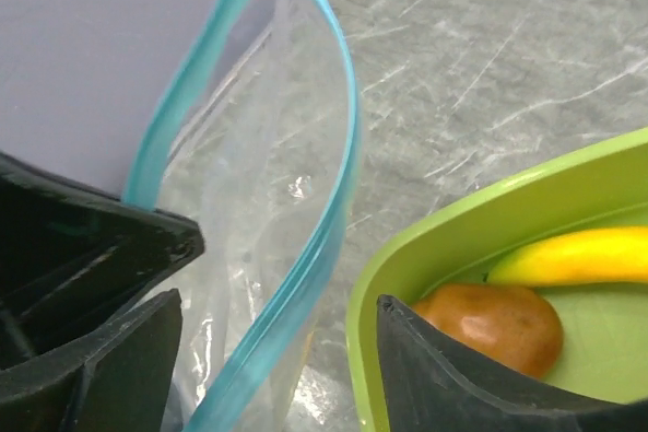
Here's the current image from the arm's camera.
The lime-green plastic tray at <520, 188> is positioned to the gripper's right.
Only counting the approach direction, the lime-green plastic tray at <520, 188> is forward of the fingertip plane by 10.3 cm.
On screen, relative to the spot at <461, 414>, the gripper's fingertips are higher.
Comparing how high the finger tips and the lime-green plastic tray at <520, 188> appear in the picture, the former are lower.
